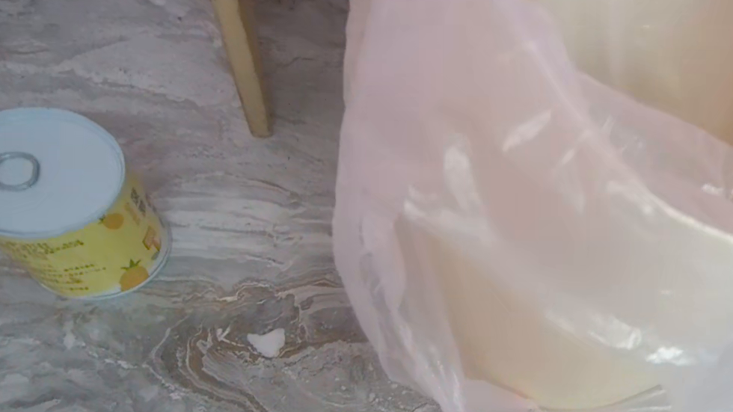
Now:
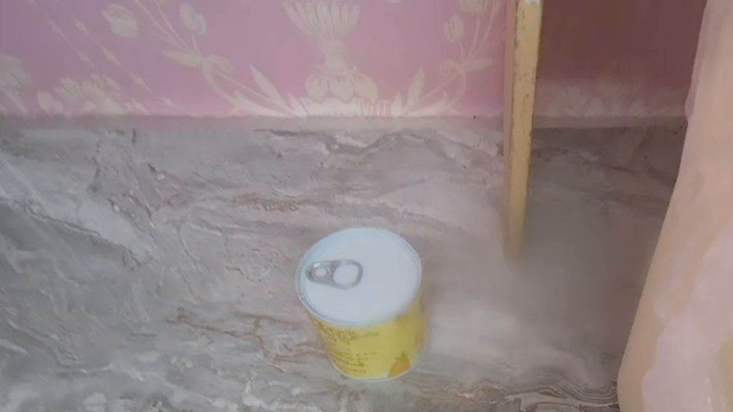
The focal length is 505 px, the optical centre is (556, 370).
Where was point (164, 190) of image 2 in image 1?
out of view
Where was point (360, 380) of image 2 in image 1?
[85, 298]
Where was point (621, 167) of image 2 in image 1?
hidden
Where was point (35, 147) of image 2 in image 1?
out of view
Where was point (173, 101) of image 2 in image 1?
out of view
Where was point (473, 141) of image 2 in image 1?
out of view
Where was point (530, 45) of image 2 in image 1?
out of view
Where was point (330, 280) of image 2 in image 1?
out of view
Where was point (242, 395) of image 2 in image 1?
out of view
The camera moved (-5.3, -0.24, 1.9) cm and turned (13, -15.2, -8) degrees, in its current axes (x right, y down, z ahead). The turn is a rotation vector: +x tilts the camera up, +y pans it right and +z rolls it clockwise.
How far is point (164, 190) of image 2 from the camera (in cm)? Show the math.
Match in image 1: out of view, so can't triangulate
Depth by eye ~ 40.9 cm
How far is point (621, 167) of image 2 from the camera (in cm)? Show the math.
Match in image 1: hidden, so can't triangulate
Depth by eye ~ 49.1 cm
